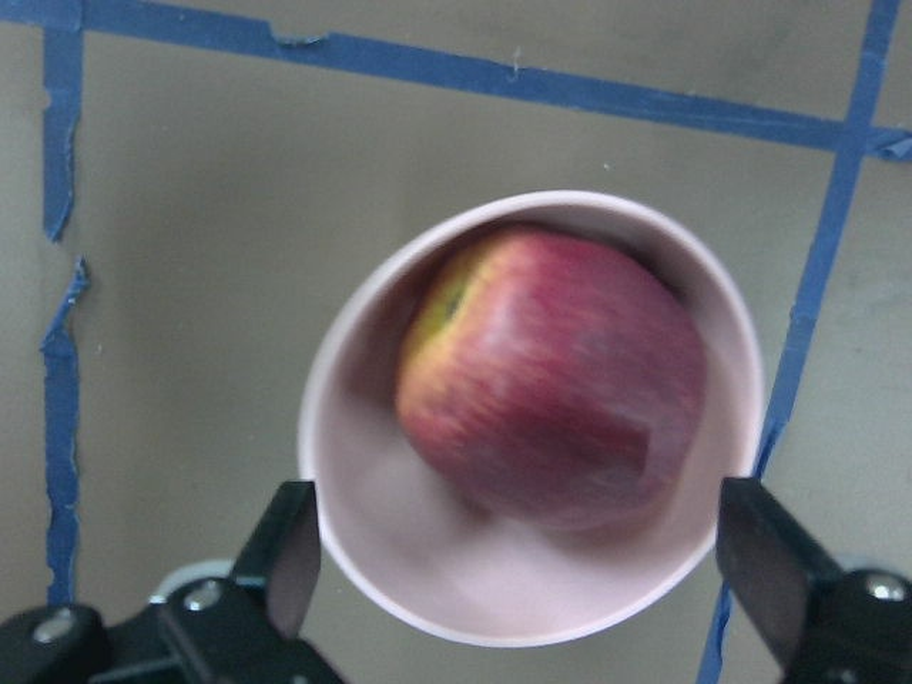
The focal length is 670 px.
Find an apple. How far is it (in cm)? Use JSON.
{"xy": [552, 371], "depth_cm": 15.8}
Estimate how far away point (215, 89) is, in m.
0.190
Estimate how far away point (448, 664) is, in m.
0.251
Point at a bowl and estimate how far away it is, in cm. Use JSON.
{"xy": [466, 576], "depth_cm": 19.6}
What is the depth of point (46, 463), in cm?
20.9
